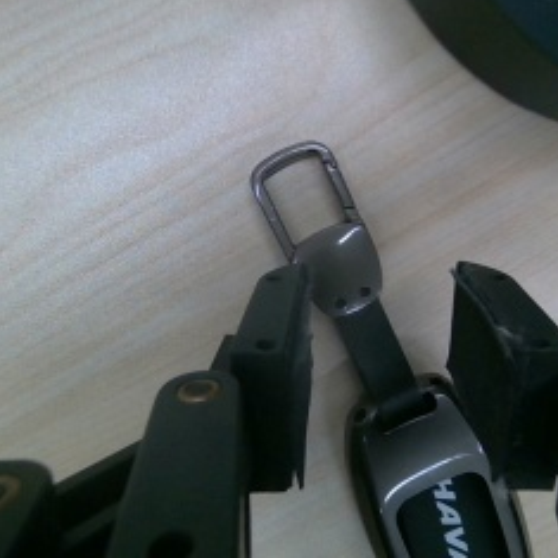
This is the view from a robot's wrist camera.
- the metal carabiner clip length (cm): 4.3
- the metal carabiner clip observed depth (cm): 12.2
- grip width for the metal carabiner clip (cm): 2.1
